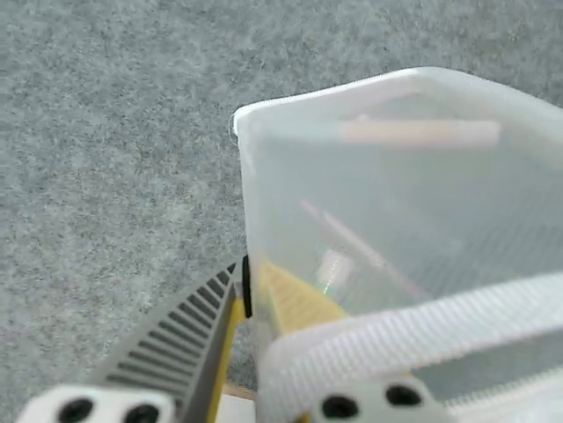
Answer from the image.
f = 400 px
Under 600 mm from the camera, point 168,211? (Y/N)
Y

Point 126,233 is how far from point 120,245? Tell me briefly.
Point 120,245 and point 126,233 sit about 9 mm from each other.

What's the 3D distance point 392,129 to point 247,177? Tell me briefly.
The 3D distance between point 392,129 and point 247,177 comes to 78 mm.

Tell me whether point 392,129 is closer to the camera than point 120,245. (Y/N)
Y

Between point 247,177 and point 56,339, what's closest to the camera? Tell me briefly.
From the camera's viewpoint, the closer of point 247,177 and point 56,339 is point 247,177.

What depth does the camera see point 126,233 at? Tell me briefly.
Looking through the camera, point 126,233 is about 256 mm away.

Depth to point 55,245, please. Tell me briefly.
Relative to the camera, point 55,245 sits at a depth of 254 mm.

